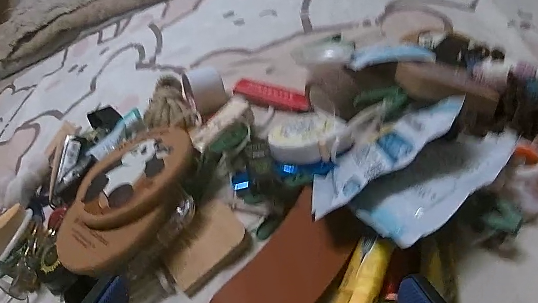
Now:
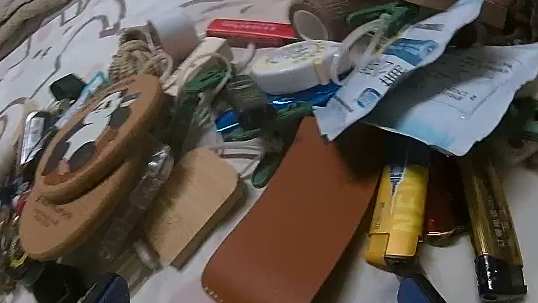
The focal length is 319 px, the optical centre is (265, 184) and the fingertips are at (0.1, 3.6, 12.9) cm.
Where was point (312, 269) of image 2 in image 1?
out of view
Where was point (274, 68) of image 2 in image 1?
[286, 142]
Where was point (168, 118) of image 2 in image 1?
[194, 170]
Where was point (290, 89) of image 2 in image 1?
[297, 160]
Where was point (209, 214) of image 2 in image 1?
[220, 257]
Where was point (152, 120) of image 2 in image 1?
[181, 175]
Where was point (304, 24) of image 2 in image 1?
[317, 101]
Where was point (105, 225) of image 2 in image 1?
[135, 255]
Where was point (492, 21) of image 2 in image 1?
[484, 110]
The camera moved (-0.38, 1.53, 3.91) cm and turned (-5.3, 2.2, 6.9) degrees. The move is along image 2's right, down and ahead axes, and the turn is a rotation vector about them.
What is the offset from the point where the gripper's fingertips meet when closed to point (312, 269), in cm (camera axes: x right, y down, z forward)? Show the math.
In image 1: out of view, so can't triangulate
Estimated depth: about 10.8 cm
Right of the camera: about 1.7 cm
Down from the camera: about 3.0 cm
From the fingertips = (right, down, depth) - fingertips = (1.7, 3.0, 10.8) - (0.1, 3.6, 12.9) = (1.6, -0.6, -2.1) cm
Would closing now pinch that exact spot? maybe
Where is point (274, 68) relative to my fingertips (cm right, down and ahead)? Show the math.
In image 1: (286, 142)
Lens distortion: too large to triangulate
Estimated depth: about 16.7 cm
Right of the camera: about 0.5 cm
Down from the camera: about -6.4 cm
From the fingertips = (right, down, depth) - fingertips = (0.5, -6.4, 16.7) - (0.1, 3.6, 12.9) = (0.4, -10.0, 3.8) cm
Would closing now pinch that exact spot? no
